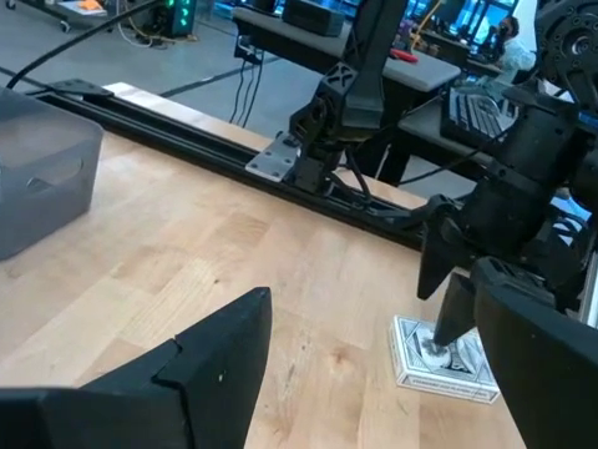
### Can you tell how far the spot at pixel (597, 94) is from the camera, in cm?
Roughly 25.0 centimetres.

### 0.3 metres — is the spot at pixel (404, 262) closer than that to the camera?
No

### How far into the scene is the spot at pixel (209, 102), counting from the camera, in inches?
It's about 123.6 inches away.

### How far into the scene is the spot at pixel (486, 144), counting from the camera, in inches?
Close to 28.2 inches.

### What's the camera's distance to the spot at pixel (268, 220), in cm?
It's roughly 48.6 centimetres from the lens.

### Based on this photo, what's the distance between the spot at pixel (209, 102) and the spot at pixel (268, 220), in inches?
113.3 inches or so.

